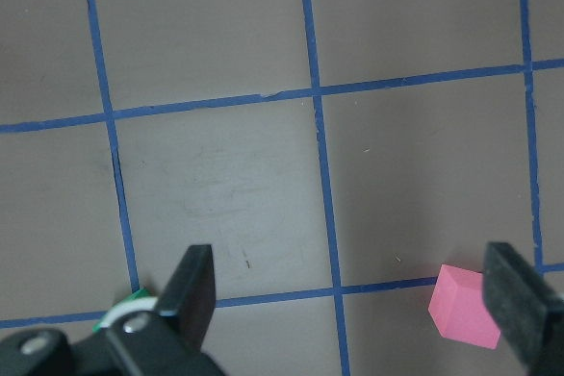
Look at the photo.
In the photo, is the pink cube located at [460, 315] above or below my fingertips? Below.
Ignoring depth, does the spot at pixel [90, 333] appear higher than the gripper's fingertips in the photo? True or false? False.
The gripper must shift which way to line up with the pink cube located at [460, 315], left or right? Right.
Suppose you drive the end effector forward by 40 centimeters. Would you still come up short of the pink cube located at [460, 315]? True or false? False.
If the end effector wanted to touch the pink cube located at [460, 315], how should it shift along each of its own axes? Right 13.4 centimeters, down 20.2 centimeters, forward 27.8 centimeters.
